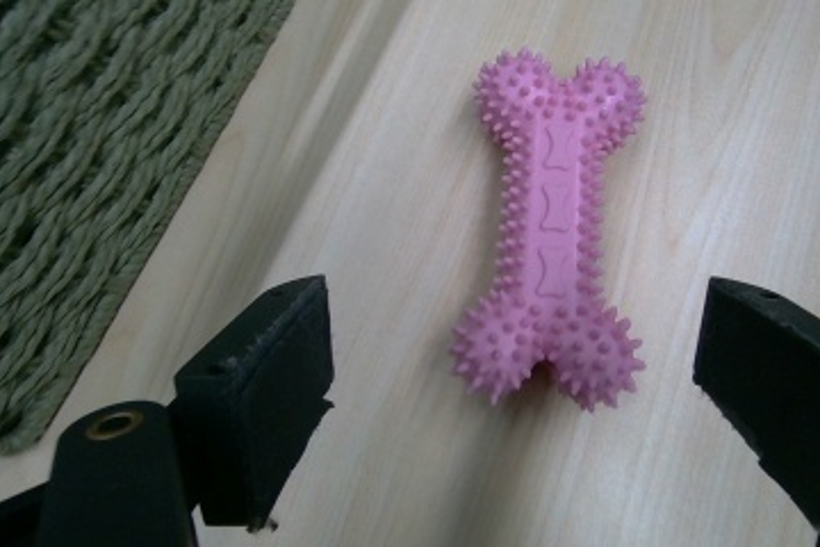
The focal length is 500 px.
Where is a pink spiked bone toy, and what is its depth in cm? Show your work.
Pixel: (561, 121)
Endpoints: (547, 360), (567, 80)
Size in pixels = √((567 - 547)² + (360 - 80)²) = 281 px
Real size ≈ 9.2 cm
Distance = focal length · real size / size in pixels = 500 · 9.2 / 281 = 16.4 cm
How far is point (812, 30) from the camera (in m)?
0.201
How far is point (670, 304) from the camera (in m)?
0.175
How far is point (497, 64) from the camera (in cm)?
16.4
